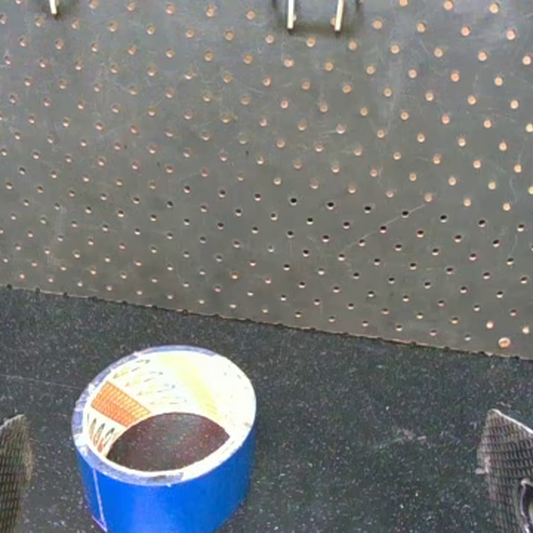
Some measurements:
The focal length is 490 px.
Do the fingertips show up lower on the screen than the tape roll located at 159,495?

No.

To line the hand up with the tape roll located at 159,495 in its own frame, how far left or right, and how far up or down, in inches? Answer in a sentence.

Move the gripper 1.7 inches to the left and 4.1 inches down.

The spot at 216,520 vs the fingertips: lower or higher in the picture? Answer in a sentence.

In the picture, the spot at 216,520 appears lower than the fingertips.

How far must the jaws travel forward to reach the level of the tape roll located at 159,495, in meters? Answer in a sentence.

In the pointing direction, the distance still to close between the jaws and the tape roll located at 159,495 is 0.060 meters.

